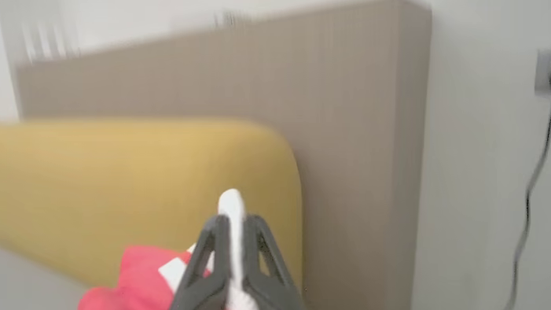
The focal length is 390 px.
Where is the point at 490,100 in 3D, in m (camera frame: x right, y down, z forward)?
(0.462, -0.116, 0.895)

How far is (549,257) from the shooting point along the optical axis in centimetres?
86.5

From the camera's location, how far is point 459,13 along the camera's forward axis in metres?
0.907

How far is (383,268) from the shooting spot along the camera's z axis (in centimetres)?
79.2

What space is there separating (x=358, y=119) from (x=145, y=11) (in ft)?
3.217

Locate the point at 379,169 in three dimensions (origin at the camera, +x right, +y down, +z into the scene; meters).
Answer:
(0.200, 0.030, 0.777)

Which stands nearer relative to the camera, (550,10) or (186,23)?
(550,10)

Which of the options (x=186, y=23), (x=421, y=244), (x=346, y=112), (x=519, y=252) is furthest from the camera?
(x=186, y=23)

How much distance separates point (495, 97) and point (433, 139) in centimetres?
15.0

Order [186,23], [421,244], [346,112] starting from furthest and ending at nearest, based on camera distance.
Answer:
[186,23], [421,244], [346,112]

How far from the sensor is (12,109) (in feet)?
4.950

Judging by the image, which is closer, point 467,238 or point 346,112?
point 346,112

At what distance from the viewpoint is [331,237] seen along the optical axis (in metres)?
0.840

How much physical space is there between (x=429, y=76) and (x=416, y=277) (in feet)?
1.647

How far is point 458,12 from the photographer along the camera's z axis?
0.906 m

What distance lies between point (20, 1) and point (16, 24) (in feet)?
0.335

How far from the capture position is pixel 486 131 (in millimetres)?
903

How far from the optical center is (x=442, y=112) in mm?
944

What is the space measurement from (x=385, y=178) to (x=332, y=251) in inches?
7.78

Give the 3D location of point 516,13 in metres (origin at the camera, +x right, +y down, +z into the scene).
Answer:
(0.484, -0.284, 0.851)

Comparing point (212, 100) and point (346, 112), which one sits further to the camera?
point (212, 100)

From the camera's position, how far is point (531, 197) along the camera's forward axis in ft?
2.873

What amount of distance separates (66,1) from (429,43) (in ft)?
4.846
